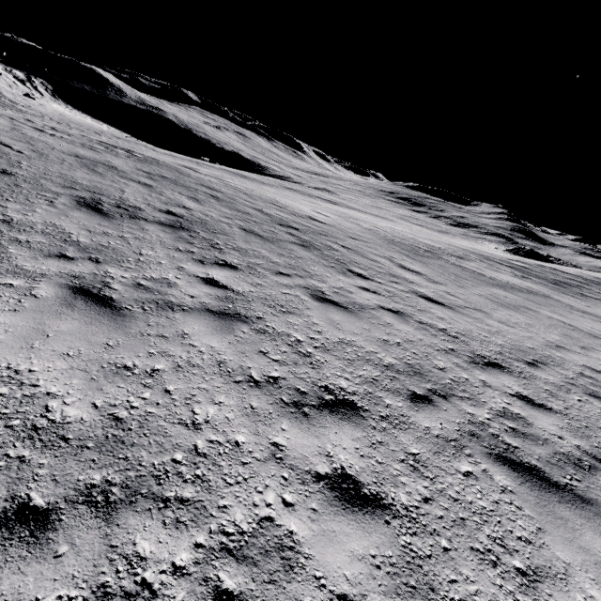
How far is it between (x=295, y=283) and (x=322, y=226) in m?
7.91

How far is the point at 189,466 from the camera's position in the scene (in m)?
2.40

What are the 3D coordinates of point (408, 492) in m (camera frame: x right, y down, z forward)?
(1.00, 1.77, 2.76)

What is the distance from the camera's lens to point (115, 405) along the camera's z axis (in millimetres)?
2691

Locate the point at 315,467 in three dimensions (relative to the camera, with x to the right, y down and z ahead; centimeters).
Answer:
(14, 151, 273)

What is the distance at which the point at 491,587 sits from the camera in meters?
2.23

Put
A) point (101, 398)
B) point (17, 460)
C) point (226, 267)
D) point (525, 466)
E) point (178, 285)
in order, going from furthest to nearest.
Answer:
point (226, 267) → point (178, 285) → point (525, 466) → point (101, 398) → point (17, 460)

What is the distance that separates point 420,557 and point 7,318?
14.8ft

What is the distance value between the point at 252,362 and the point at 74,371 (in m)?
1.82

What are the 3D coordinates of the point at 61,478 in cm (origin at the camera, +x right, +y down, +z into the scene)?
(-165, 123, 207)

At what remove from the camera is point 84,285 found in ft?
13.9

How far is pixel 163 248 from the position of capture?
6262 mm

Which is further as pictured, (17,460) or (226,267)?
(226,267)

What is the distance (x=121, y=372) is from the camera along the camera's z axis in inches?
120

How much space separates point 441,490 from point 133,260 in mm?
5632

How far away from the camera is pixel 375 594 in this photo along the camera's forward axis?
1993 millimetres

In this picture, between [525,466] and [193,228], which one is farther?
[193,228]

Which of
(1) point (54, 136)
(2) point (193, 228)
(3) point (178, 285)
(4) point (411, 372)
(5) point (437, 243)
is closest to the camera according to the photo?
(4) point (411, 372)

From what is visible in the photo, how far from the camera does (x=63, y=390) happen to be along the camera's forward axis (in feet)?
8.75

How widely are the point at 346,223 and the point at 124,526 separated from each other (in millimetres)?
17238

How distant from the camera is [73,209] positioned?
6473 mm

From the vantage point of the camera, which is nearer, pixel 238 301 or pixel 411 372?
pixel 411 372

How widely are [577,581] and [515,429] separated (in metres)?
1.90
